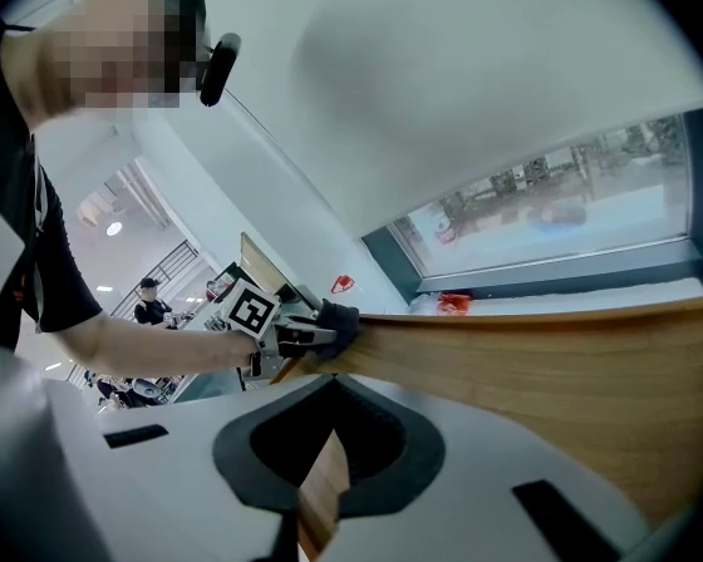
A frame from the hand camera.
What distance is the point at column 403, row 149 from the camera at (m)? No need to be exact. 0.31 m
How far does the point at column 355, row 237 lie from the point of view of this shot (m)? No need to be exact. 0.59 m
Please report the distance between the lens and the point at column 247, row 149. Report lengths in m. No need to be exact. 0.45 m
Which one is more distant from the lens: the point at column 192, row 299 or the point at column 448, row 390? The point at column 192, row 299
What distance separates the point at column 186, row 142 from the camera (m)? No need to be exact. 0.35 m
